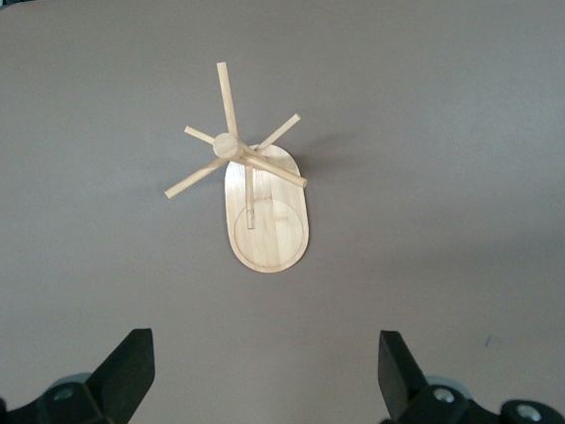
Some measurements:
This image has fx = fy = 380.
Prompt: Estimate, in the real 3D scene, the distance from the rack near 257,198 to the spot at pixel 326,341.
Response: 27.9 cm

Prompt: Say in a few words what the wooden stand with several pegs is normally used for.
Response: Holding or drying mugs

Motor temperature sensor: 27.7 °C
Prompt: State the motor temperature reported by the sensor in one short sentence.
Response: The motor temperature is 27.7 °C.

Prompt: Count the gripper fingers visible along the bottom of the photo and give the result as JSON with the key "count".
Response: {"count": 2}

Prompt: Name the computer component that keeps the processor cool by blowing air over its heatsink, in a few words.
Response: The CPU fan

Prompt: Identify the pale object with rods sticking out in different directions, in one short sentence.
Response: It is a wooden mug rack with pegs.

